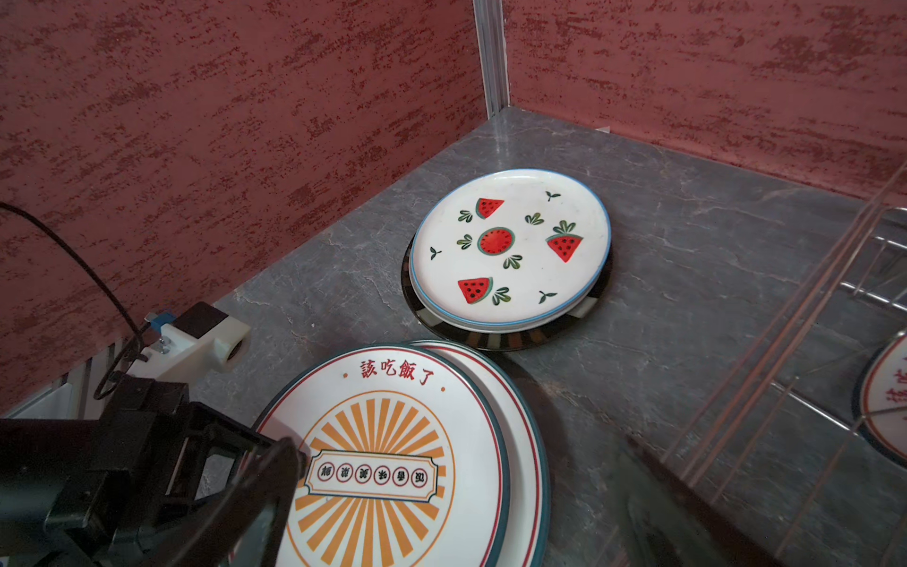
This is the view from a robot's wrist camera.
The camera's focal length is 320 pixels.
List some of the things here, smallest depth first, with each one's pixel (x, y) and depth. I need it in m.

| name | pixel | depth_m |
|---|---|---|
| watermelon pattern plate | [523, 545] | 0.192 |
| white plate with sunburst | [408, 466] | 0.236 |
| watermelon pattern plate | [517, 250] | 0.335 |

